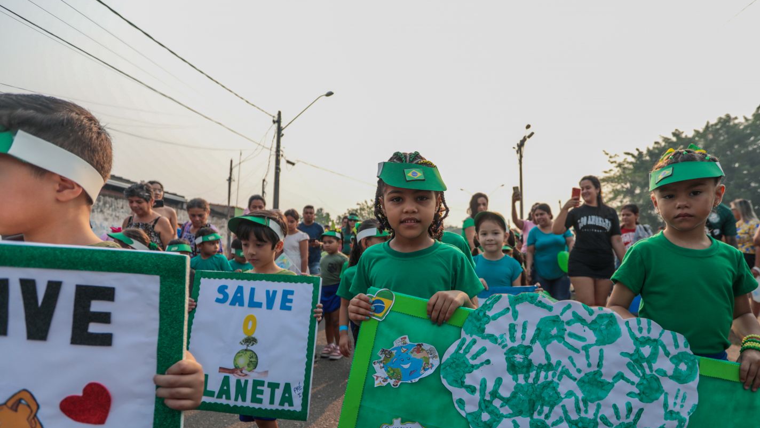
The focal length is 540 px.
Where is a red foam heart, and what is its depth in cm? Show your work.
Position in the image: (88, 404)
Edges: (60, 410), (112, 398)
Size in pixels = √((112 - 60)² + (410 - 398)²) = 53 px
Physical size ≈ 8.4 cm
Distance from the camera = focal length · physical size / size in pixels = 540 · 8.4 / 53 = 85.6 cm
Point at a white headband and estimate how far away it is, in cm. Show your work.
Position in the image: (56, 162)
Edges: (14, 139), (102, 186)
Size in pixels = √((102 - 14)² + (186 - 139)²) = 100 px
Physical size ≈ 16.8 cm
Distance from the camera = focal length · physical size / size in pixels = 540 · 16.8 / 100 = 90.7 cm
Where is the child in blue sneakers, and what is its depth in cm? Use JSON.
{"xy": [264, 262], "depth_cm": 193.3}
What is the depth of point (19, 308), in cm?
82.8
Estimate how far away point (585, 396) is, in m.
1.13
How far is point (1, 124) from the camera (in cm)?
87.7
